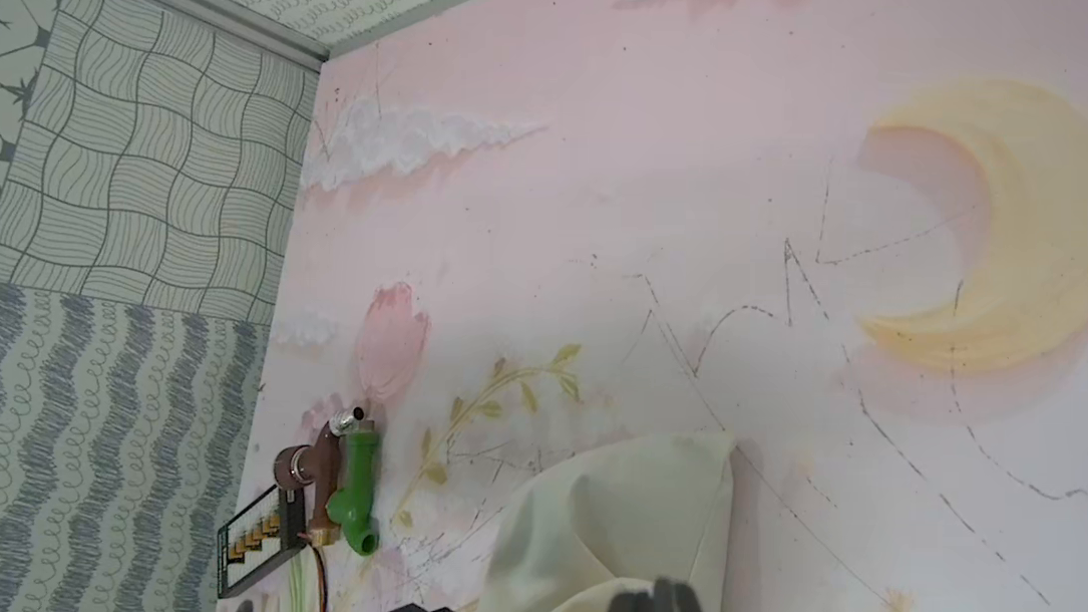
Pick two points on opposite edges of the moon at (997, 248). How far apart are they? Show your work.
True size ≈ 14.4 cm
Edges: (989, 370), (1009, 81)
Apparent size = √((1009 − 989)² + (370 − 81)²) = 290 px
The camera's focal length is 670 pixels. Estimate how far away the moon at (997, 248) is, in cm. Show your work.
Distance = focal length × true size ÷ apparent size = 670 × 14.4 ÷ 290 = 33.3 cm
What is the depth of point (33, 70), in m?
0.688
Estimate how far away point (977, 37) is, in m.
0.378
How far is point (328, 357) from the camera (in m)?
0.712
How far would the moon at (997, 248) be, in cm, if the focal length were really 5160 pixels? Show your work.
Distance = focal length × true size ÷ apparent size = 5160 × 14.4 ÷ 290 = 256.2 cm
